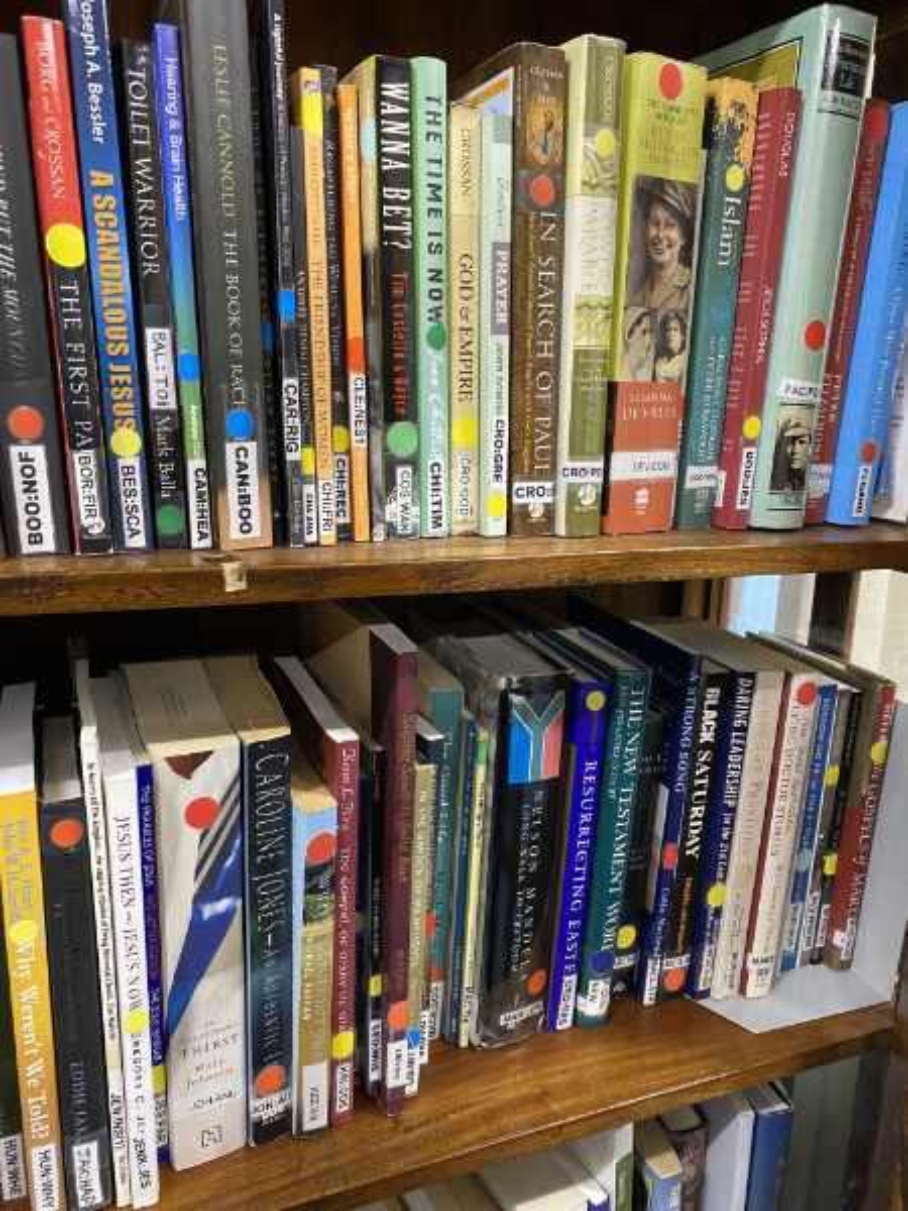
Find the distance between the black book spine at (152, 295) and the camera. 530 mm
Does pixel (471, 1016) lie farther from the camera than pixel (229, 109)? yes
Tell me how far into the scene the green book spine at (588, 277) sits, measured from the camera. 590 mm
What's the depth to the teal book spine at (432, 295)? 577 mm
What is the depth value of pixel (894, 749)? 722 mm
